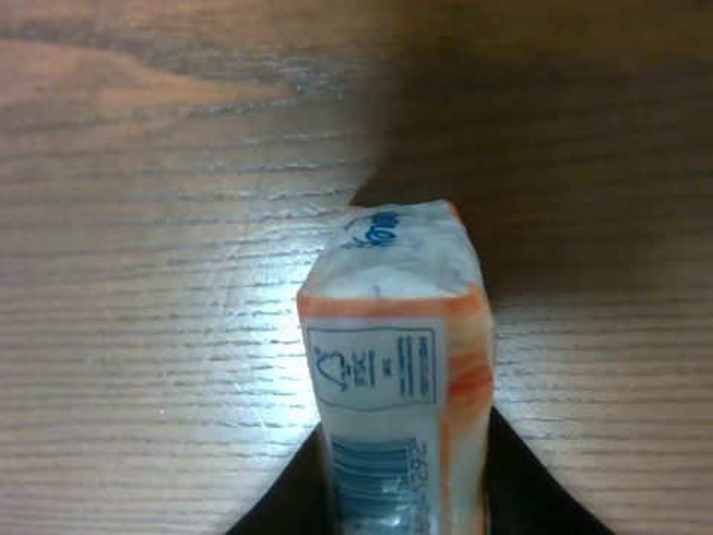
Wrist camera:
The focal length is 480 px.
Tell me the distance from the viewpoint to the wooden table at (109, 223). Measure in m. I'd say 0.119 meters.
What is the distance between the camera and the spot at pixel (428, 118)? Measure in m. It's about 0.099 meters away.
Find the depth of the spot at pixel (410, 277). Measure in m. That's 0.062 meters.
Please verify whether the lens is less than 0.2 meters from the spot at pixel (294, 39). yes
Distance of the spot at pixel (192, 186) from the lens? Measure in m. 0.113 meters or so.
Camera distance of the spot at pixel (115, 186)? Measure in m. Somewhere near 0.116 meters.
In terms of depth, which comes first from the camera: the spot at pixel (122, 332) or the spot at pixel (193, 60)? The spot at pixel (193, 60), it seems.
